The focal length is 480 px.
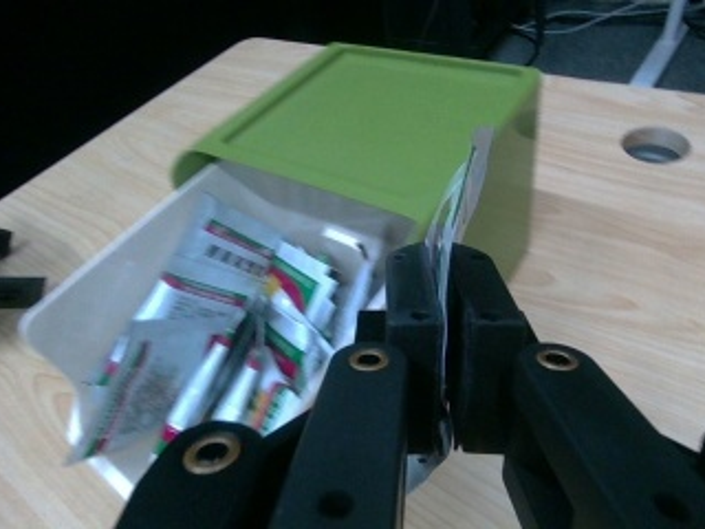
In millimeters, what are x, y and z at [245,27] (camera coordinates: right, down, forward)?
(-262, -587, 1202)

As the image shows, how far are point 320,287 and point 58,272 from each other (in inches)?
11.17

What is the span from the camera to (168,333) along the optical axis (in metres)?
0.236

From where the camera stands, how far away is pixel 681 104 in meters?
0.386

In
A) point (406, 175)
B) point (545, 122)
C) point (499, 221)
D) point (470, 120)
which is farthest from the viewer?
point (545, 122)

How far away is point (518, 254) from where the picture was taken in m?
0.299

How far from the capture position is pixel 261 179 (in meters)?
0.251

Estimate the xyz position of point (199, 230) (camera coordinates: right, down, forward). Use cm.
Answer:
(-7.7, -1.7, 24.9)

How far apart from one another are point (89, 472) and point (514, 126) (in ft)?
0.984

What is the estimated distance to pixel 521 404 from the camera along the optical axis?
0.069 metres

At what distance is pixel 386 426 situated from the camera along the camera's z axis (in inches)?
2.31

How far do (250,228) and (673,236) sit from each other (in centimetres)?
26.9

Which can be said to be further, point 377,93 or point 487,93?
point 377,93

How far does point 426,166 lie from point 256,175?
93mm

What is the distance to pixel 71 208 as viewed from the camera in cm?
47.8

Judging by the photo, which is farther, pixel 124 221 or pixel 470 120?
pixel 124 221

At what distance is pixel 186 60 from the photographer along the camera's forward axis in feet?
3.523
